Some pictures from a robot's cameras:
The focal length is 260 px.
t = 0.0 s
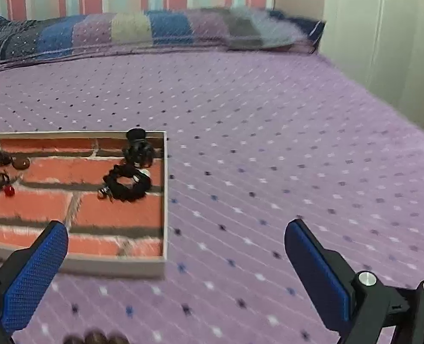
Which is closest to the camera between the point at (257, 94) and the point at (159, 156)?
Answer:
The point at (159, 156).
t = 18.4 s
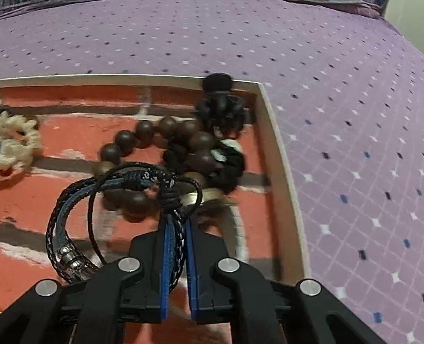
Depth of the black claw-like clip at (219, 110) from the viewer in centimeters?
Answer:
22.1 cm.
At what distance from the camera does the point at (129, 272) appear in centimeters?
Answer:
7.3 cm.
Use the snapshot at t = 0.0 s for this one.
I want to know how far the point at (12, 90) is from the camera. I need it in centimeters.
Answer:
62.0 cm.
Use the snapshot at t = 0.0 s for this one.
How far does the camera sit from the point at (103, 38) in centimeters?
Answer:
88.7 cm.
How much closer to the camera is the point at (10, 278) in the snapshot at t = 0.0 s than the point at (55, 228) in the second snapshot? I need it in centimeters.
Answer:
4.8 cm.
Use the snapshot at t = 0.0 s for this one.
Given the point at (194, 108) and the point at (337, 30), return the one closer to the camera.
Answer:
The point at (194, 108).
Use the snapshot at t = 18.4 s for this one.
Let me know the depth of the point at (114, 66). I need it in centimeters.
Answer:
32.6 cm.
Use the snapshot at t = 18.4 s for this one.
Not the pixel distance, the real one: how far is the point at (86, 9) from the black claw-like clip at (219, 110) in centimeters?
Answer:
64.9 cm.
